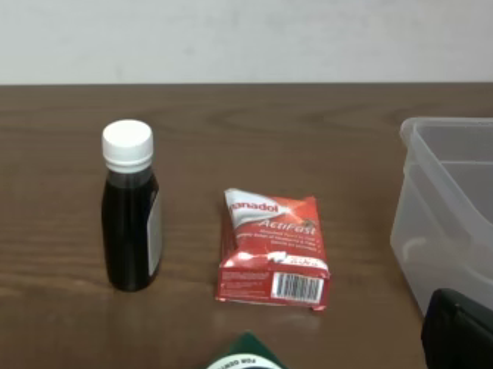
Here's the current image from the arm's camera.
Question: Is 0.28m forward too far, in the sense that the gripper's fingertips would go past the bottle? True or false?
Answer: True.

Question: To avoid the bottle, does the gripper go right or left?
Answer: right

